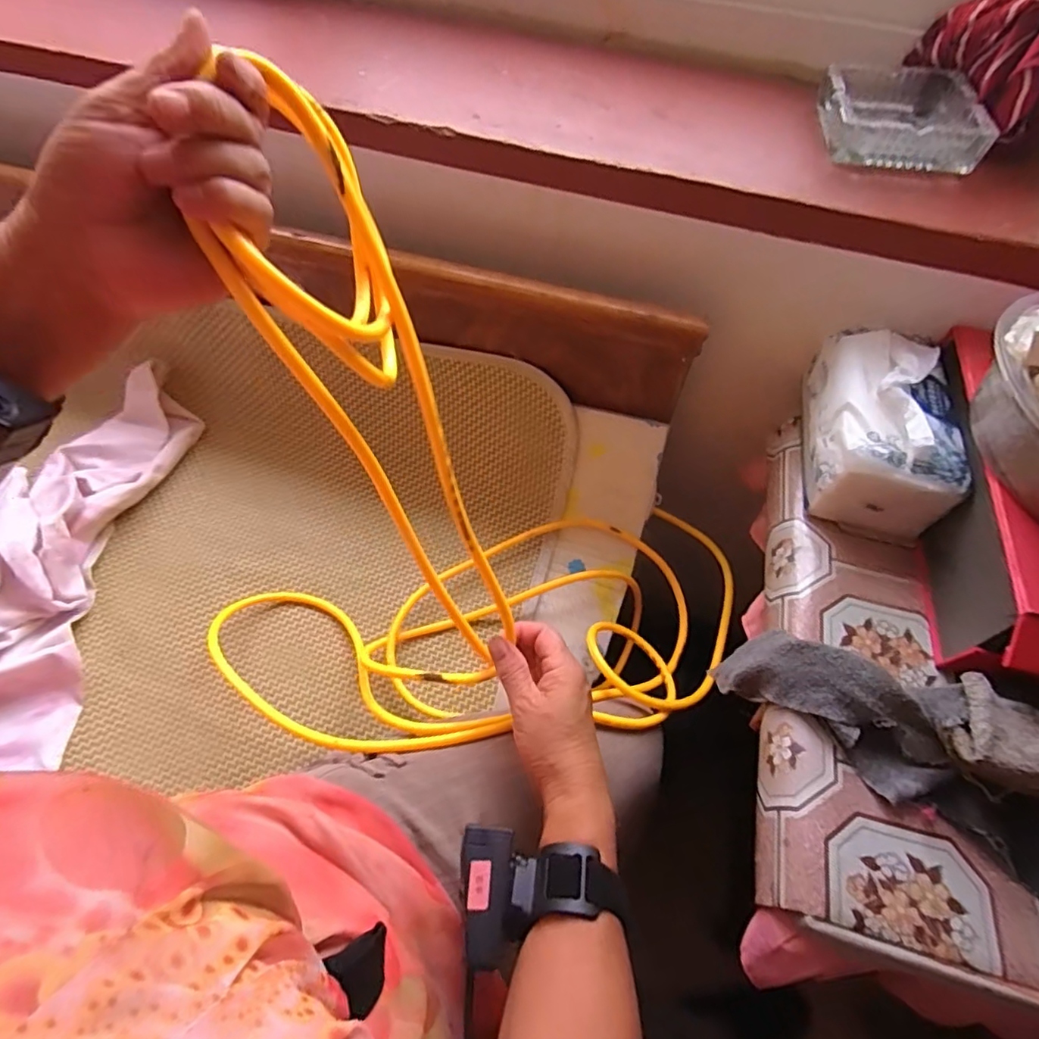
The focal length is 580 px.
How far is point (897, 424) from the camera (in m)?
0.444
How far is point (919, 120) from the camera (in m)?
0.481
